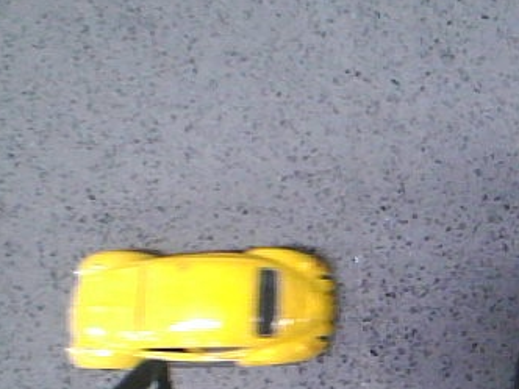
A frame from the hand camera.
### check: width of the yellow beetle < 2 cm?
No.

### I'm curious how long the yellow beetle is. Answer in cm.
Probably 10.4 cm.

